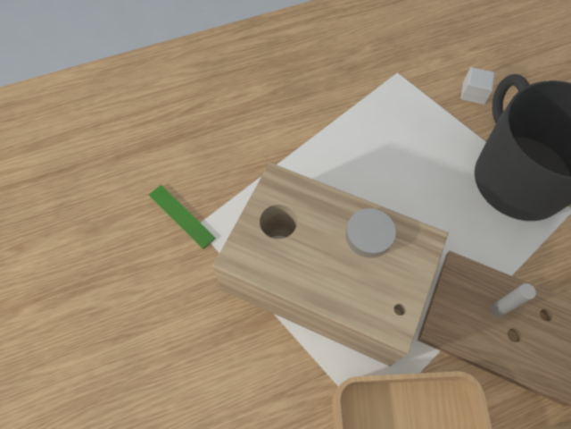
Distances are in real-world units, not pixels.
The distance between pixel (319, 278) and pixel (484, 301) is 5.8 inches.
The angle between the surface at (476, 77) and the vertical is 90 degrees.
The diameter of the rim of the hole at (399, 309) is 0.3 inches.
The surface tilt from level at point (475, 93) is 90 degrees.
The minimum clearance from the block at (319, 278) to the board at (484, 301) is 0.5 inches.
